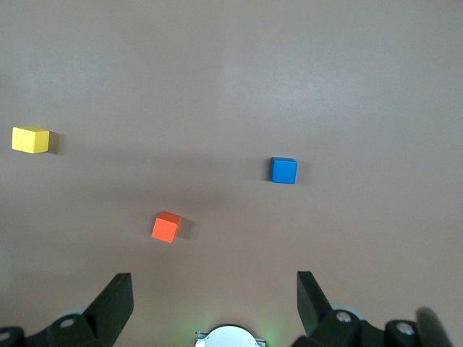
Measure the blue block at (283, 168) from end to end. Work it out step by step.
Actual size ≈ 5.4 cm
Edges: (283, 183), (284, 157)
Size in the image = √((284 - 283)² + (183 - 157)²) = 26 px
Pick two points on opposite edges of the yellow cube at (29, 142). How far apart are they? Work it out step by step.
Actual size ≈ 5.7 cm
Edges: (29, 152), (31, 127)
Size in the image = √((31 - 29)² + (152 - 127)²) = 25 px
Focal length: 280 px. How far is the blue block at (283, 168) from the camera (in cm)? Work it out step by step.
Distance from the camera = focal length × actual size / size in the image = 280 × 5.4 / 26 = 58.2 cm
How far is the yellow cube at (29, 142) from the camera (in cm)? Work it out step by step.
Distance from the camera = focal length × actual size / size in the image = 280 × 5.7 / 25 = 63.8 cm
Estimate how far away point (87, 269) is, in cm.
72.0
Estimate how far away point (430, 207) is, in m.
0.640
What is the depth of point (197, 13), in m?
0.586
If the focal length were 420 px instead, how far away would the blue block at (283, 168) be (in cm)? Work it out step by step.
Distance from the camera = focal length × actual size / size in the image = 420 × 5.4 / 26 = 87.2 cm
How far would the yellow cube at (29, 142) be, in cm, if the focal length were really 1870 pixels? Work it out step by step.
Distance from the camera = focal length × actual size / size in the image = 1870 × 5.7 / 25 = 426.4 cm
